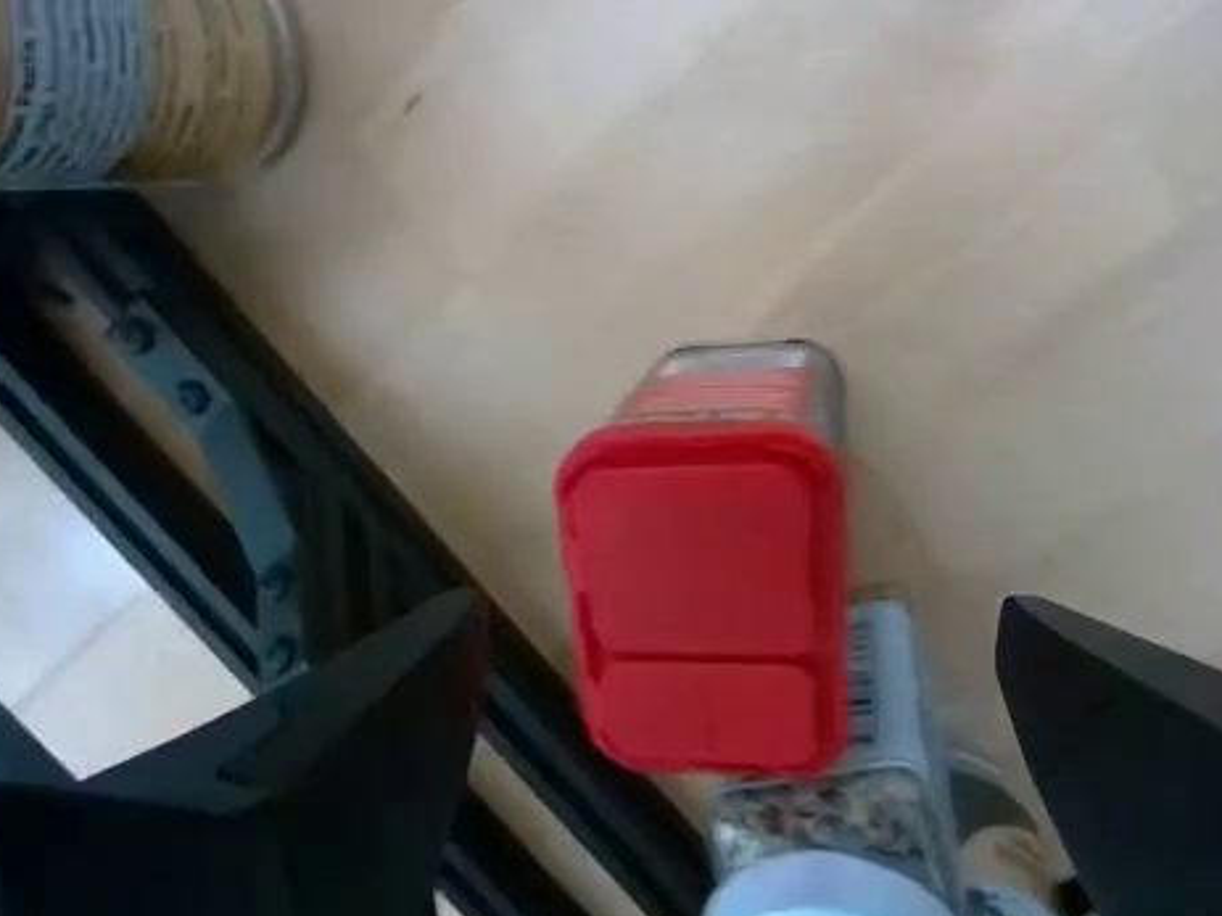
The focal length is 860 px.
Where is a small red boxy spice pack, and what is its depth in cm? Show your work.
Position in the image: (698, 487)
Edge pixels: (567, 560), (847, 556)
Apparent size = sqrt((847 - 567)^2 + (560 - 556)^2) = 280 px
Actual size: about 4.8 cm
Distance from the camera = focal length * actual size / apparent size = 860 * 4.8 / 280 = 14.7 cm
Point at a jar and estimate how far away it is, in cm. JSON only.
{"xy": [832, 843], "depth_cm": 15.3}
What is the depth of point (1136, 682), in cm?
7.9
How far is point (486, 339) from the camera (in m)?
0.229
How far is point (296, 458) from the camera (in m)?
0.227
